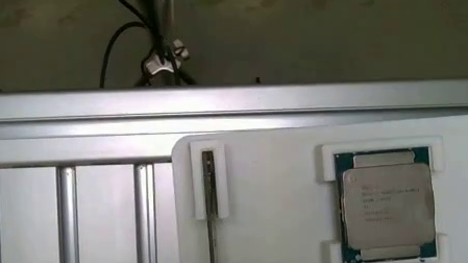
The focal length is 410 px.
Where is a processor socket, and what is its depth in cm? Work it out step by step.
Location: (385, 187)
Opposite edges: (382, 150), (390, 259)
Size in the image = sqrt((390 - 382)^2 + (259 - 150)^2) = 109 px
Physical size ≈ 5.1 cm
Depth = focal length * physical size / size in the image = 410 * 5.1 / 109 = 19.2 cm
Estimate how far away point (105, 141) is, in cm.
20.6
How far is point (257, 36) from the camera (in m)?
1.061
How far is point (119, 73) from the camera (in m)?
1.052
